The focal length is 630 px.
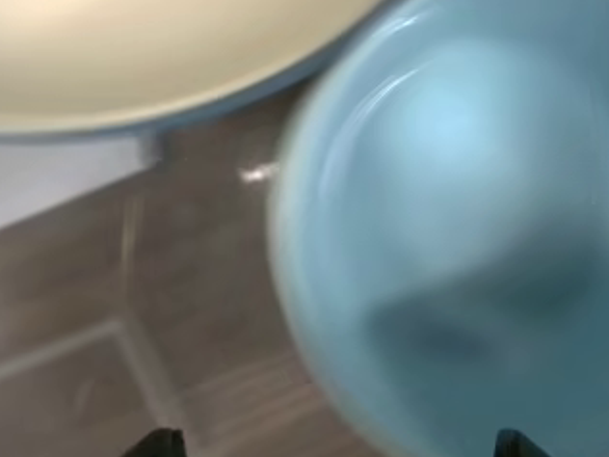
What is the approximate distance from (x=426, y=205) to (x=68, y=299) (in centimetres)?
11.8

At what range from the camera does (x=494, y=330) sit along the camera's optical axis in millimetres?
192

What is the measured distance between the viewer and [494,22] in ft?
0.55

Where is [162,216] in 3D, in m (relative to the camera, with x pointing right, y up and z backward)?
(-0.045, 0.004, -0.202)

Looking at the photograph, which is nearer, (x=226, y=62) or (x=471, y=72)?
(x=226, y=62)

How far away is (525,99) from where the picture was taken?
18.6cm

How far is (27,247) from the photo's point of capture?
199 millimetres

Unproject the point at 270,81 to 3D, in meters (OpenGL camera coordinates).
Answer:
(-0.007, 0.030, -0.130)

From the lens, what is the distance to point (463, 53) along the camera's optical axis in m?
0.18

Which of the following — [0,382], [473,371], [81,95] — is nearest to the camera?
[81,95]

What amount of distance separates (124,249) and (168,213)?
0.72 inches

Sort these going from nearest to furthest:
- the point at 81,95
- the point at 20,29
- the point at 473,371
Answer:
the point at 81,95 < the point at 20,29 < the point at 473,371

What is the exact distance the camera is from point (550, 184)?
0.19 meters

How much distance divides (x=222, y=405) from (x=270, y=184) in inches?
3.10

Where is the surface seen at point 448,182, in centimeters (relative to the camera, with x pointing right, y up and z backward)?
(4.5, 1.4, -19.5)

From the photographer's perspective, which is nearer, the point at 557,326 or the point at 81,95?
the point at 81,95

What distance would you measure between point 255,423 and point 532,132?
13.5 centimetres

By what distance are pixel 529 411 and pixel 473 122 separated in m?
0.09

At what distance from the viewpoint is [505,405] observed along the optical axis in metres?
0.17

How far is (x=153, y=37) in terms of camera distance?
0.15 metres

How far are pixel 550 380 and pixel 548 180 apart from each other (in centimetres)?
6.2

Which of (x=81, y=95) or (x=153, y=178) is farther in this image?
(x=153, y=178)

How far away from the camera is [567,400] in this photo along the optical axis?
17.1 centimetres
